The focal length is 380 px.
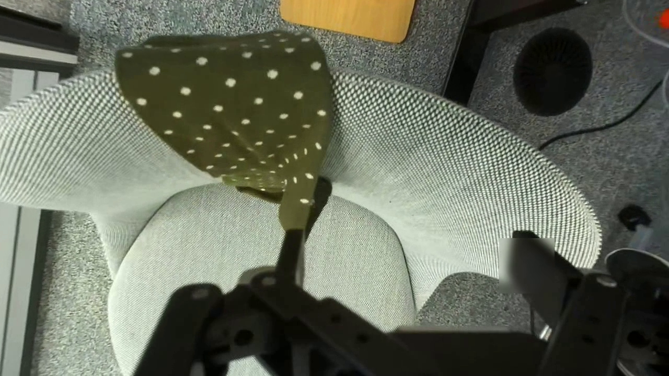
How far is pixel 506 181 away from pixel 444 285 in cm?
101.3

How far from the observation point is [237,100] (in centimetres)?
17.3

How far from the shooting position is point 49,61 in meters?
0.857

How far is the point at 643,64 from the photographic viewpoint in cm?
104.8

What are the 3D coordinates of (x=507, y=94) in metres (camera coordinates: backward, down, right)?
(-1.043, -0.258, 0.465)

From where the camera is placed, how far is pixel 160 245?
519 mm

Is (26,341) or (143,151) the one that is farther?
(26,341)

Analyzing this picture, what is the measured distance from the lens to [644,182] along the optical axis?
113.5cm

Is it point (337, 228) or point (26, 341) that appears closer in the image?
point (337, 228)

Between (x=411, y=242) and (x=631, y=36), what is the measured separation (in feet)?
3.217

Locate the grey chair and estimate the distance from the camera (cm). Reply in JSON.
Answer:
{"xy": [444, 147], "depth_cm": 20.1}

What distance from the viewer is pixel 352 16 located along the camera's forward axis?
94.5 centimetres

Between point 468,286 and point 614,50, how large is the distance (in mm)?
769

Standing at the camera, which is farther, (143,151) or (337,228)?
(337,228)

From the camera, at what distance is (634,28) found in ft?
3.367

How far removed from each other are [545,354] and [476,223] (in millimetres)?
204

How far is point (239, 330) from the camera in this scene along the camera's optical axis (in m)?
0.112

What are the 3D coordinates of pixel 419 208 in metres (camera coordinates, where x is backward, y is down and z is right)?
(-0.305, 0.015, 0.067)
